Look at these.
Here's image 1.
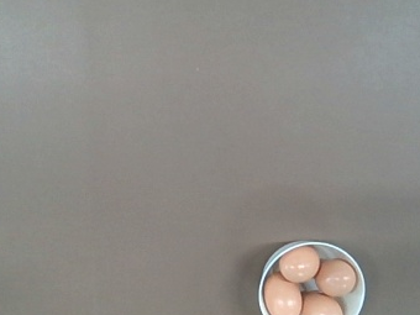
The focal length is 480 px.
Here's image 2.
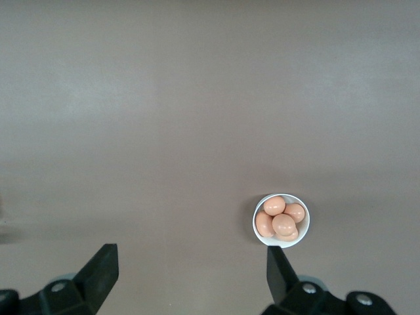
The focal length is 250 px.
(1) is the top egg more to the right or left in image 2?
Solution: Right
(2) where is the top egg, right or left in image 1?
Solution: Right
